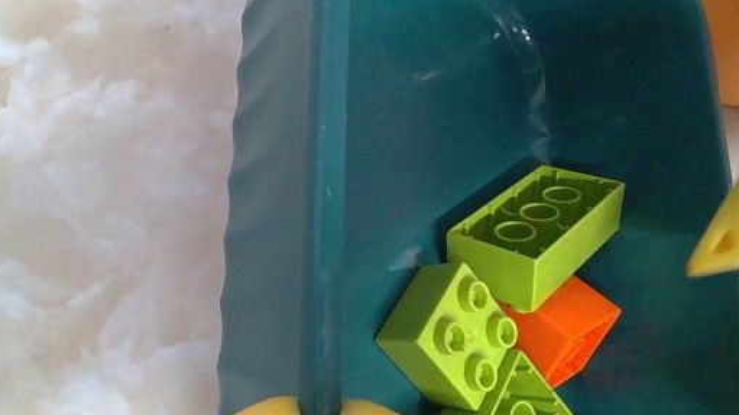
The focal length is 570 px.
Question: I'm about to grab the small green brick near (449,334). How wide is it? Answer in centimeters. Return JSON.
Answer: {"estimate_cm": 3.5}

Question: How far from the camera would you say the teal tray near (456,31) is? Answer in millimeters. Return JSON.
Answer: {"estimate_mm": 212}

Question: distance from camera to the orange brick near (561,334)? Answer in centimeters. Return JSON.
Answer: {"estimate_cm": 17.9}

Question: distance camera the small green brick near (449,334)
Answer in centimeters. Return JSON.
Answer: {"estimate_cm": 16.4}

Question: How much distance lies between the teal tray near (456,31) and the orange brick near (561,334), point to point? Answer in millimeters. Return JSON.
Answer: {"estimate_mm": 115}

